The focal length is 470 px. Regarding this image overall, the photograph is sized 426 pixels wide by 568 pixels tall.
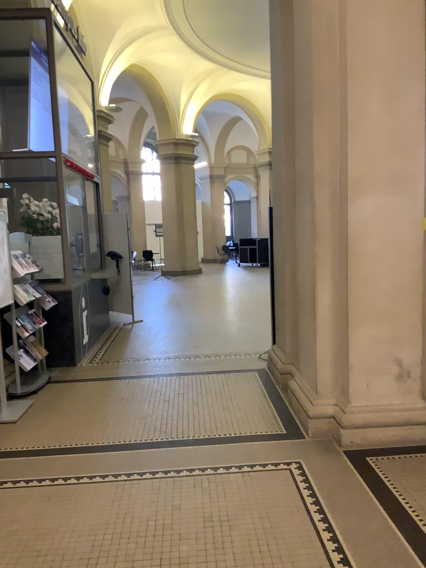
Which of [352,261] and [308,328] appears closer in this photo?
[352,261]

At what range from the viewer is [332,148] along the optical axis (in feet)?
10.8

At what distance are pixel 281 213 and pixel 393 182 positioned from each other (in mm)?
1457

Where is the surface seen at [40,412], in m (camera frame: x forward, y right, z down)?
(4.06, -1.49, 1.17)

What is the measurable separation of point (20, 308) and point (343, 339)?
10.2 feet

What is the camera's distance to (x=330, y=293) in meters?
3.38

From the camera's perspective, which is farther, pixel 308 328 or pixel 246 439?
pixel 308 328

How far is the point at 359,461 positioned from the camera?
3.10 meters

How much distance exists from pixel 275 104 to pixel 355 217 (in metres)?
1.45

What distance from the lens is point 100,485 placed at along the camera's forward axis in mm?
2904

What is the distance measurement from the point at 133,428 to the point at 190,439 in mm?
517

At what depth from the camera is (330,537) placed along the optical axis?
2.33 meters

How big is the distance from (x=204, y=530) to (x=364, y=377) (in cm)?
158

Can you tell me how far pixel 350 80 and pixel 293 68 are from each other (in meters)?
0.78

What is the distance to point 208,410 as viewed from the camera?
4031mm

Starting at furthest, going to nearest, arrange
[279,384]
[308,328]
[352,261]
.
[279,384], [308,328], [352,261]

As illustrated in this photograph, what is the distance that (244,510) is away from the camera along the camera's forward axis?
102 inches

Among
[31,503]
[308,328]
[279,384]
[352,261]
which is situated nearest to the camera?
[31,503]

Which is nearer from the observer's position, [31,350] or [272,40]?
[272,40]

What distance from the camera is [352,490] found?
274 cm

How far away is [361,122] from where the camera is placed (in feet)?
10.4

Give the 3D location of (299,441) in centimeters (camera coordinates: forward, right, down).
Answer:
(341, 64, 119)

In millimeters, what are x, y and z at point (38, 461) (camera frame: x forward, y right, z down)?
(3229, -1197, 1262)
